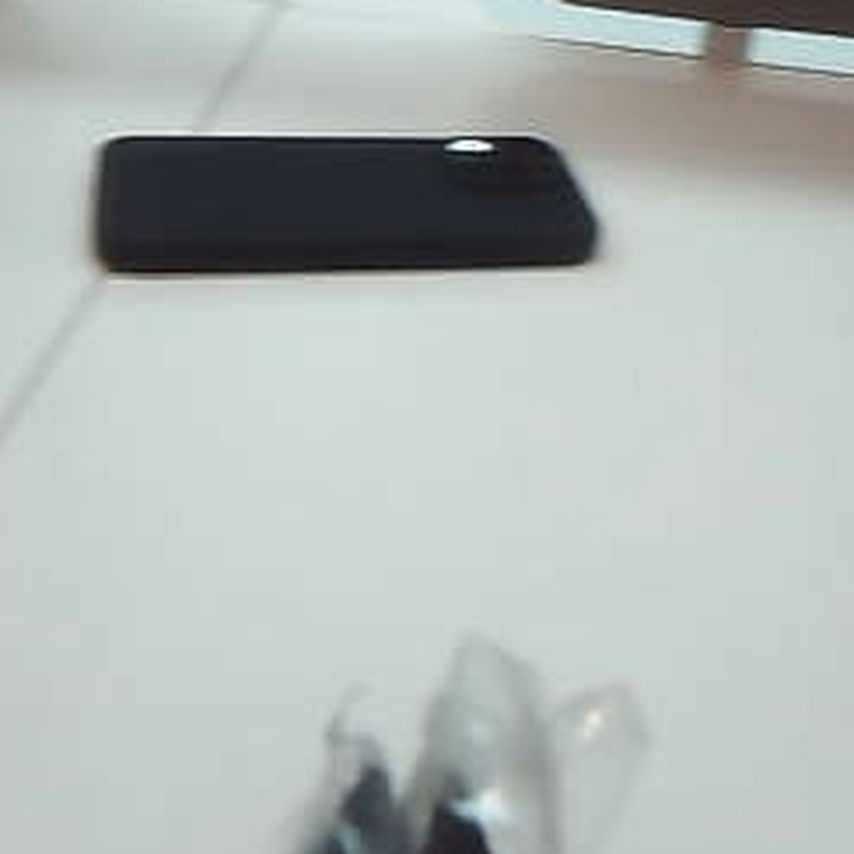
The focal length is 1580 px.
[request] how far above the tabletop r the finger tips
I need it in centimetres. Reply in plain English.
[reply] The drop is 17.0 cm.
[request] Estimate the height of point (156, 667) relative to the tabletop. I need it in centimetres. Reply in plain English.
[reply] Its height is 0.0 cm.
